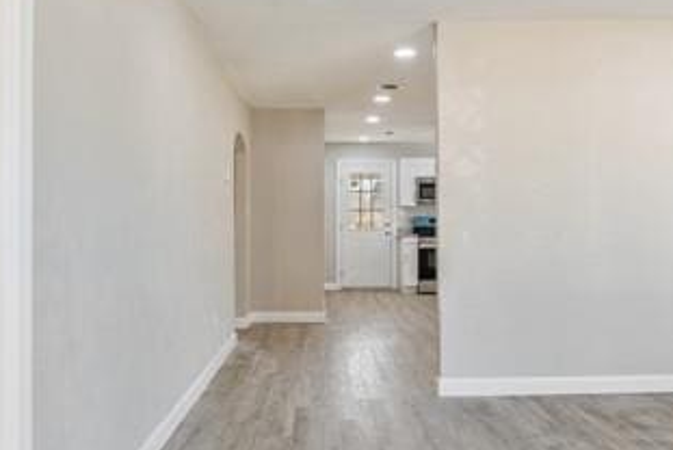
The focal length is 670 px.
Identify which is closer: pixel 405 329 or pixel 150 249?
pixel 150 249

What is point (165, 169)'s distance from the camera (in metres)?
3.65

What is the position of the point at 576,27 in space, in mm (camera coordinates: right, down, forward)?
(1637, -1353, 4658)

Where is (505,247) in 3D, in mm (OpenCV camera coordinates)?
(1148, 156, 4623)

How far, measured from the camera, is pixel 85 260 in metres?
2.37

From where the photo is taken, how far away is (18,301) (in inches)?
72.1

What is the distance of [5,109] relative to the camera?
5.96 feet

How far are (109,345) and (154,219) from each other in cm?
91

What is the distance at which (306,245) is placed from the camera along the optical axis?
311 inches

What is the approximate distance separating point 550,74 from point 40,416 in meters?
3.90

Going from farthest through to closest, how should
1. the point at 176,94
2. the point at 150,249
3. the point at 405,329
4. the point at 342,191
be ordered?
the point at 342,191
the point at 405,329
the point at 176,94
the point at 150,249

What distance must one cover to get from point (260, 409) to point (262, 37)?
2.62 meters

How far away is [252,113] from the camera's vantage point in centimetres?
793

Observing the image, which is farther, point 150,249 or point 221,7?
point 221,7

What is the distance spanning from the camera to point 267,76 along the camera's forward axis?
6.18 m

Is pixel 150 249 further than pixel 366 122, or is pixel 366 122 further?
pixel 366 122

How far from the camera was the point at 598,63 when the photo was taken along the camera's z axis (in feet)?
15.3

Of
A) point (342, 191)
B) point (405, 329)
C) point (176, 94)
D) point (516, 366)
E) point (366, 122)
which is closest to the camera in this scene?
point (176, 94)

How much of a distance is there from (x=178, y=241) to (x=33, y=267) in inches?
81.5

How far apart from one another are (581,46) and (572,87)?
0.29m

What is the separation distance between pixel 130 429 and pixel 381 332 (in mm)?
4483

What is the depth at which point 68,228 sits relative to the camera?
86.9 inches

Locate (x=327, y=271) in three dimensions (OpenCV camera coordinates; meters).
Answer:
(-0.15, 0.77, 10.99)
